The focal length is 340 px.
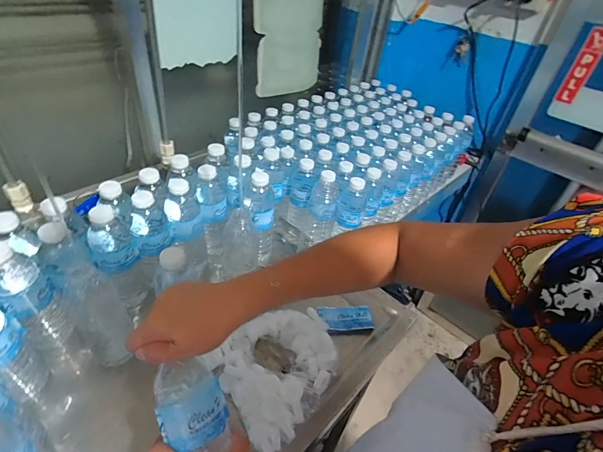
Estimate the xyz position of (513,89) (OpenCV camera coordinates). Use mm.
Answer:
(702, -451, 1130)

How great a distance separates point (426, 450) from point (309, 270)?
193 mm

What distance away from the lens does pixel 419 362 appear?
57.83 inches

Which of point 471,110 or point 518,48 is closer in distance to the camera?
point 518,48

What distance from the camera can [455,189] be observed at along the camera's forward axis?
1.314 metres

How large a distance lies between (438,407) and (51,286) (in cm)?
51.6

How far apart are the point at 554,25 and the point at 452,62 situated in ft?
0.953

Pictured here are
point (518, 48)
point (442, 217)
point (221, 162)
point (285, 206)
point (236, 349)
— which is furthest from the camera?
point (442, 217)

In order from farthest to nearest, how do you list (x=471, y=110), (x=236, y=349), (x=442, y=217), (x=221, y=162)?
(x=442, y=217)
(x=471, y=110)
(x=221, y=162)
(x=236, y=349)

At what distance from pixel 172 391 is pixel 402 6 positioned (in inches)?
45.60

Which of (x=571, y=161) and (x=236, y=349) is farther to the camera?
(x=571, y=161)

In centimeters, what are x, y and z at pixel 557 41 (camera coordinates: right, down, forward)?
(77.4, -56.1, 103.5)

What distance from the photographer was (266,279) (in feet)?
1.220

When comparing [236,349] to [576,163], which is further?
[576,163]

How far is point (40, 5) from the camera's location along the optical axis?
28.37 inches

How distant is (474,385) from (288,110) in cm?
84.6

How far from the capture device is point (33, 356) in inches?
20.01

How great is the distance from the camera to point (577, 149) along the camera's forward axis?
1.050 metres

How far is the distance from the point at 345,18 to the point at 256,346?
3.848 feet

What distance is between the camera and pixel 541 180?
1.725m

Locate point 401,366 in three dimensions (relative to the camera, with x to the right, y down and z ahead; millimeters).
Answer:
(410, 575, 1396)

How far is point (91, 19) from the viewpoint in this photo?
2.606ft

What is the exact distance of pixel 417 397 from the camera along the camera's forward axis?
30.5cm
